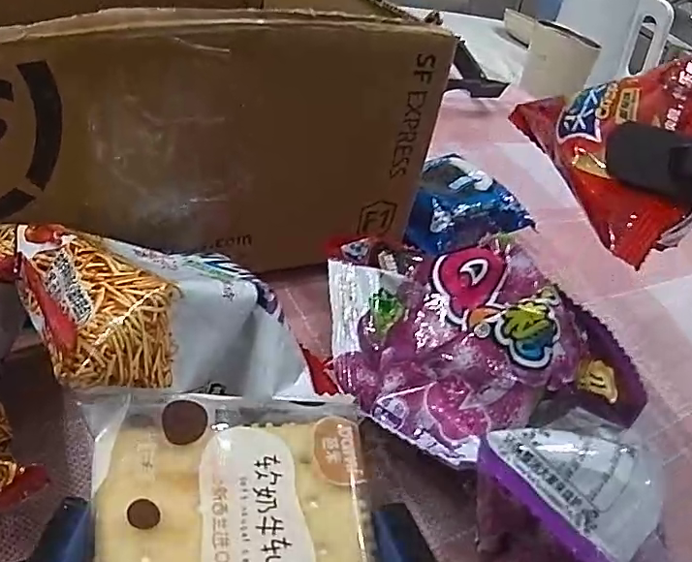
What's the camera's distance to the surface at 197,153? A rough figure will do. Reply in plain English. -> Relative to the camera, the surface at 197,153 sits at a depth of 25 cm.
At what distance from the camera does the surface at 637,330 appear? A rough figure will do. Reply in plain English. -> From the viewpoint of this photo, the surface at 637,330 is 38 cm away.
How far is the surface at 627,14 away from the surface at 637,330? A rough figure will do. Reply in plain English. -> The straight-line distance between the surface at 627,14 and the surface at 637,330 is 114 cm.
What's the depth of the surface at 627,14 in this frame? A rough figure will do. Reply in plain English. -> Looking through the camera, the surface at 627,14 is about 119 cm away.
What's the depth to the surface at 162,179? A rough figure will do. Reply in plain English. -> The range from the camera to the surface at 162,179 is 25 cm.
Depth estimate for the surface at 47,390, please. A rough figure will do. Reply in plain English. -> From the lens, the surface at 47,390 is about 24 cm away.
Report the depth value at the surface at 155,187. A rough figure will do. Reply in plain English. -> The surface at 155,187 is at a depth of 25 cm.
